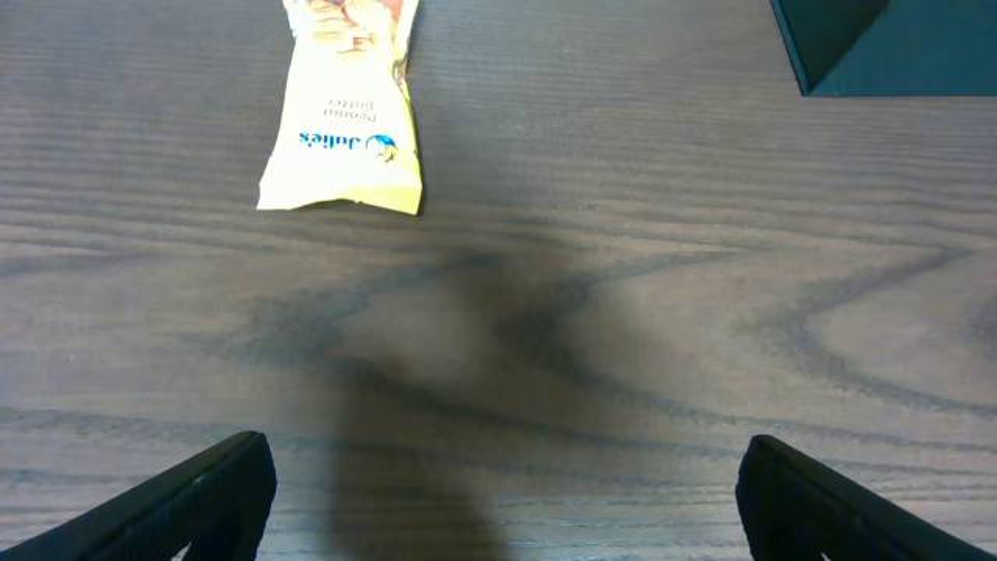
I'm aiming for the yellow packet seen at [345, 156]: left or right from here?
left
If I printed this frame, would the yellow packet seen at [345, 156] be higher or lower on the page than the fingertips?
higher
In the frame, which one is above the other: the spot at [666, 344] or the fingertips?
the spot at [666, 344]
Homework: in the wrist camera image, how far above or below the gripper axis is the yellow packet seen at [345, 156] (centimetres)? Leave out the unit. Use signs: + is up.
+2.7
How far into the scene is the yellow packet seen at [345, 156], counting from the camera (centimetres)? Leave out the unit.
20.7
